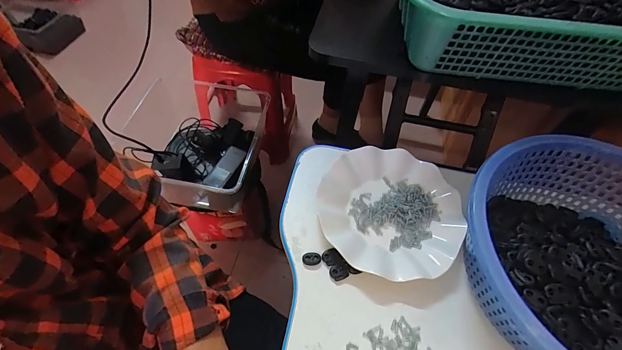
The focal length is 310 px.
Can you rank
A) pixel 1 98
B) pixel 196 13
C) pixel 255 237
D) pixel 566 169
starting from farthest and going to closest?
1. pixel 255 237
2. pixel 196 13
3. pixel 566 169
4. pixel 1 98

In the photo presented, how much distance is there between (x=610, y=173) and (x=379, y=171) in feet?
0.90

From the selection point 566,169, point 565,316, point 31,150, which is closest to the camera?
point 31,150

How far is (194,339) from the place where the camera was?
0.898ft

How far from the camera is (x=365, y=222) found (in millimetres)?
400

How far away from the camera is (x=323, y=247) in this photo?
1.239ft

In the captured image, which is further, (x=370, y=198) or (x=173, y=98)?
(x=173, y=98)

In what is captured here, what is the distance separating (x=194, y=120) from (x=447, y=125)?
2.124 feet

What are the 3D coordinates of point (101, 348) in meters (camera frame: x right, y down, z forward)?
(-0.194, 0.161, 0.290)

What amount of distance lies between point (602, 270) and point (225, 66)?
0.92 meters

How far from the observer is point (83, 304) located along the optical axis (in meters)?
0.29

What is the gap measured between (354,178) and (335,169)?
0.098ft

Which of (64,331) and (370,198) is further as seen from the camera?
(370,198)

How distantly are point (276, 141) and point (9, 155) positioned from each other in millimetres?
1047

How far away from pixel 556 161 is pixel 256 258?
2.837ft

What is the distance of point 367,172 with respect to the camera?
1.452 feet

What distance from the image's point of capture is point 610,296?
1.026 ft

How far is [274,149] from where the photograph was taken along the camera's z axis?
124.8 centimetres

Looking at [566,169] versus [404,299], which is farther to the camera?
[566,169]

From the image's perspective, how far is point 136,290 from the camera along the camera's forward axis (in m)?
0.30

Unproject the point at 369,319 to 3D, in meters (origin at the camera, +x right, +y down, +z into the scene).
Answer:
(0.063, 0.157, 0.338)

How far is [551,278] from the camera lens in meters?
0.31

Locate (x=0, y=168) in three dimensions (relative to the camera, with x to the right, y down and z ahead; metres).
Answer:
(-0.189, -0.004, 0.190)
